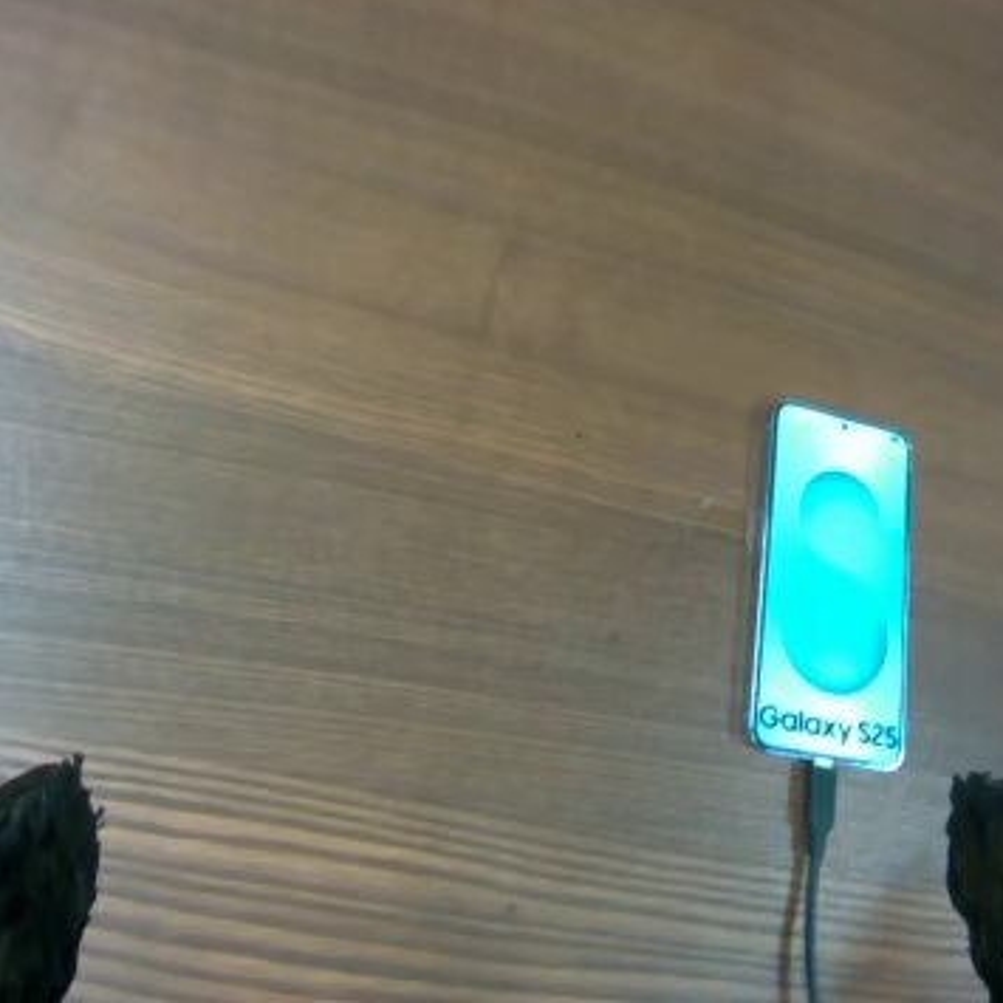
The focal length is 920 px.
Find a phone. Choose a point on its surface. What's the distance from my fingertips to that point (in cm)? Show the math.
Where the fingertips would meet: pixel (533, 821), depth: about 9.5 cm
Phone: pixel (832, 611), depth: about 37.5 cm
Forward = object depth - fingertip depth = 37.5 - 9.5 = 28.0 cm
Right of the fingertips: about 12.0 cm
Down from the fingertips: about 1.3 cm
Distance = sqrt(forward^2 + right^2 + down^2) = sqrt(28.0^2 + 12.0^2 + 1.3^2) = 30.5 cm
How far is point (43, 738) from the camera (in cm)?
28.0
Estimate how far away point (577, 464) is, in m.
0.362
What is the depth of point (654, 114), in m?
0.417
